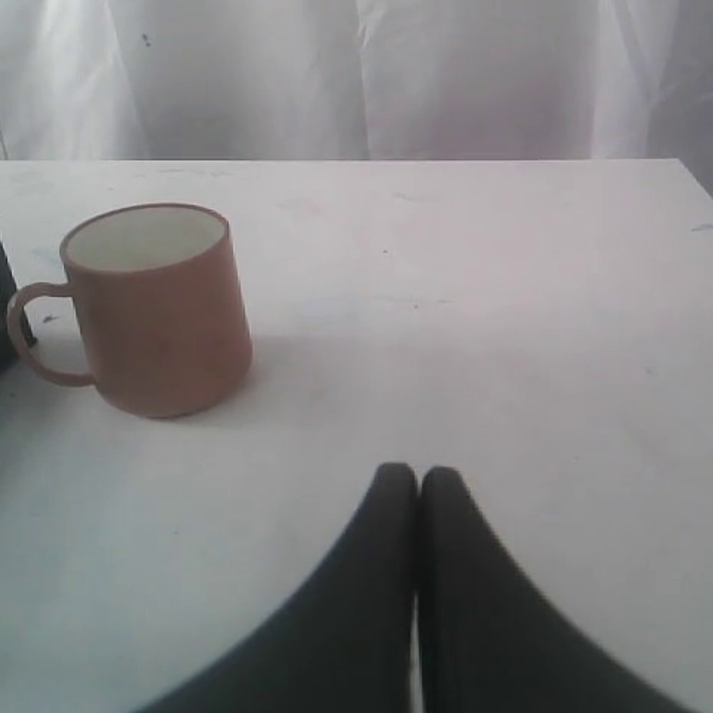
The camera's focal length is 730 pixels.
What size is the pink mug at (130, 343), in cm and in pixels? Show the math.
Actual size ~ 11.0 cm
Edges: (106, 213), (144, 415)
Size in pixels = sqrt((144 - 106)**2 + (415 - 213)**2) = 206 px
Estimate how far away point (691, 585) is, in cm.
30.2
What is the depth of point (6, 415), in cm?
39.5
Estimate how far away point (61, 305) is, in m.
0.49
